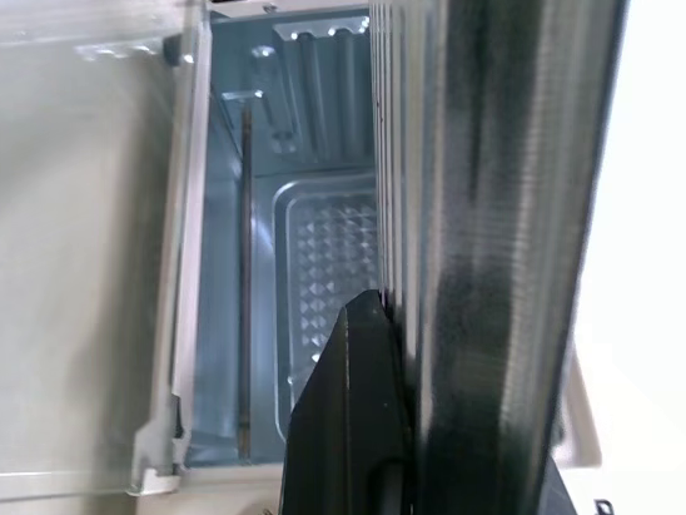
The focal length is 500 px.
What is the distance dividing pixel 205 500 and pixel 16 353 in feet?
0.312

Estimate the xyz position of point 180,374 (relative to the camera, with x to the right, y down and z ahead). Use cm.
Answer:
(-6.6, 4.8, 19.9)

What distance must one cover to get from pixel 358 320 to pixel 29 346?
0.588 ft

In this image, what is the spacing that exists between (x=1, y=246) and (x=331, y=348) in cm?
18.4

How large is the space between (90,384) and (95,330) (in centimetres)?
2.6

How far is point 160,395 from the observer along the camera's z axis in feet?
0.623

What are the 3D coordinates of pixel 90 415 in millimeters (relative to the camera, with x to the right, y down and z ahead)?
(-111, 69, 211)

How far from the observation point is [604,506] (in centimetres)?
18.6

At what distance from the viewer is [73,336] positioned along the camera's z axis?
0.717ft

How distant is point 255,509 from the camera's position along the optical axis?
182 millimetres

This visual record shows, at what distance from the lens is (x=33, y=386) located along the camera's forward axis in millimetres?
194

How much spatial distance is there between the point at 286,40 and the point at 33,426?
0.308 meters

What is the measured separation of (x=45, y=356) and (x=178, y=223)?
7.9 centimetres

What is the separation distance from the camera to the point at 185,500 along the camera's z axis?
18.7cm

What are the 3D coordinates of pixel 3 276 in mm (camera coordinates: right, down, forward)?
(-137, 8, 192)

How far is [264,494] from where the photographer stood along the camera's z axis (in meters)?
0.187

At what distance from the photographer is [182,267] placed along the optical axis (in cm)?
21.6

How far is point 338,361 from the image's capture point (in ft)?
0.229
